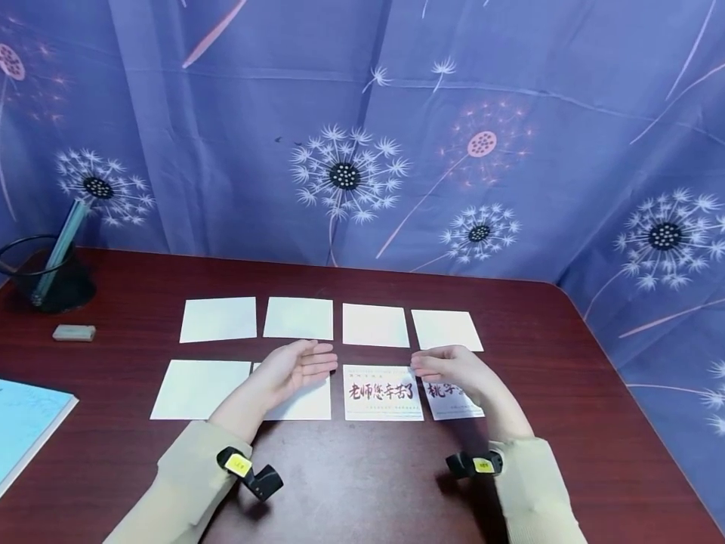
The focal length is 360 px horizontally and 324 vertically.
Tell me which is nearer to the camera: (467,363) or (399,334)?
(467,363)

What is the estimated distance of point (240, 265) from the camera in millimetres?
673

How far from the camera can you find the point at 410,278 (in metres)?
0.723

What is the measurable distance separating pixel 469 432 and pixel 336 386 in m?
0.196

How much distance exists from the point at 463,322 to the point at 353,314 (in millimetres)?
197

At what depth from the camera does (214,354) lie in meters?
0.512

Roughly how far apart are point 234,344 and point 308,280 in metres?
0.194

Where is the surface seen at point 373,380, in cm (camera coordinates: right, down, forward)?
(1.5, 17.8, 53.2)

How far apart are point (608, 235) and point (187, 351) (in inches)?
29.76

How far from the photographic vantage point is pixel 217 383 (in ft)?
1.562

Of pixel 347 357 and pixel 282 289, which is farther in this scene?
pixel 282 289

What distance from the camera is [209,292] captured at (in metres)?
0.601

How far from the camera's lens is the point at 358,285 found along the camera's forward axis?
681 millimetres

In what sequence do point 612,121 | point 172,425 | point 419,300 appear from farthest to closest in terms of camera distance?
point 419,300
point 612,121
point 172,425

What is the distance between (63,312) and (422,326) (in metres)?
0.556

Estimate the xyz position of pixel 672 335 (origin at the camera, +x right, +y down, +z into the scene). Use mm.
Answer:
(459, 104, 550)

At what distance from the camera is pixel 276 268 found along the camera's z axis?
68.7cm

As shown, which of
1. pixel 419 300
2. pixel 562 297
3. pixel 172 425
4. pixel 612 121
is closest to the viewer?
pixel 172 425

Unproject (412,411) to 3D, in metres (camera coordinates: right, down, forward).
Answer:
(0.069, 0.216, 0.503)

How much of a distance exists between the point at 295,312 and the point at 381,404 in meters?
0.210

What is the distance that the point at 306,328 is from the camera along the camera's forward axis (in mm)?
576

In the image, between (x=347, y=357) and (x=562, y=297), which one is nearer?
(x=347, y=357)

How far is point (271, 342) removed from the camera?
0.547m
